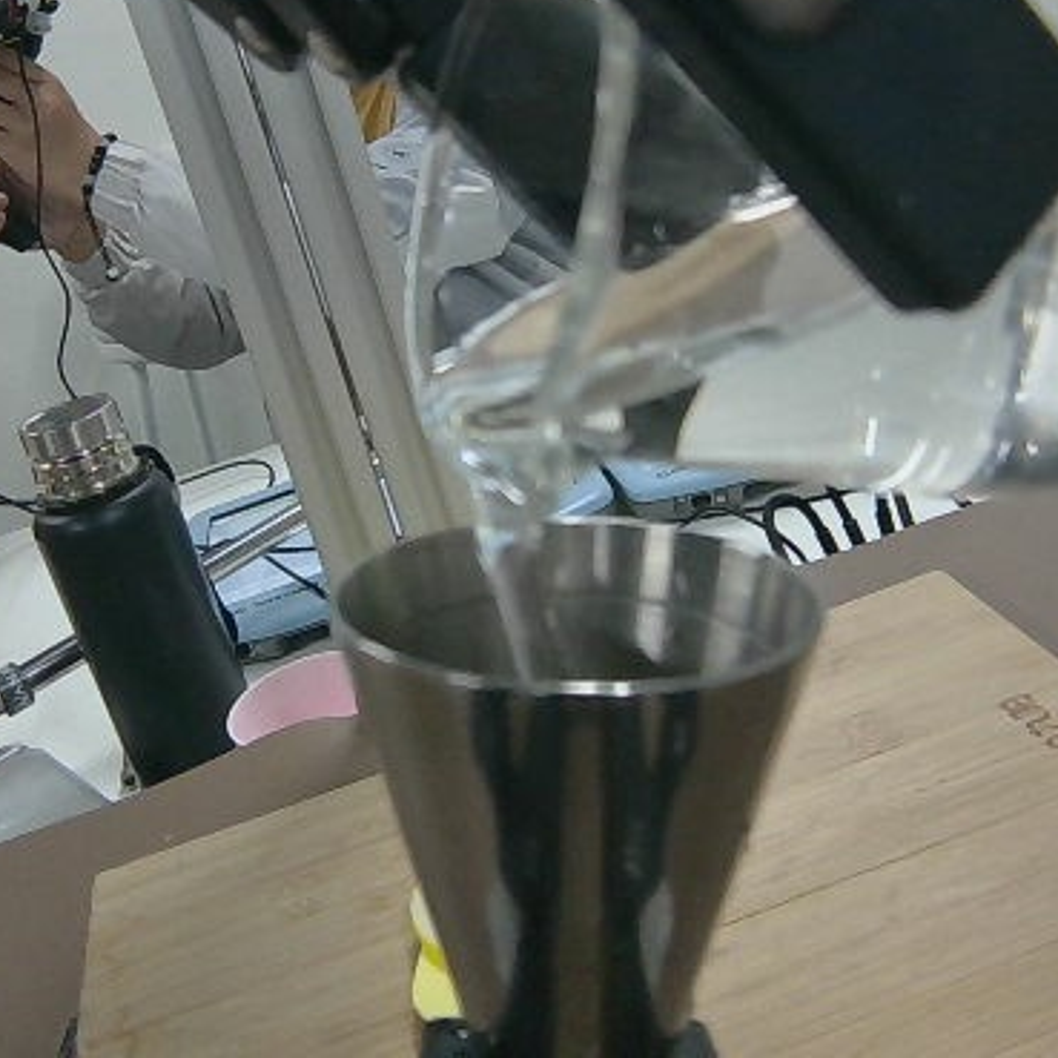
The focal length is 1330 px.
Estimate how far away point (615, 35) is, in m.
0.130
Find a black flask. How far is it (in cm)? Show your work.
Position in the image: (113, 540)
Opposite edges: (67, 610), (195, 559)
Span in pixels = √((195 - 67)² + (610 - 559)²) = 138 px
Real span ≈ 6.6 cm
Depth = focal length × real span / span in pixels = 1330 × 6.6 / 138 = 63.6 cm
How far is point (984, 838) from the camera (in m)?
0.370
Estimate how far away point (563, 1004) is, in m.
0.123
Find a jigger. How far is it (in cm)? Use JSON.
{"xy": [572, 798], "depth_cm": 11.1}
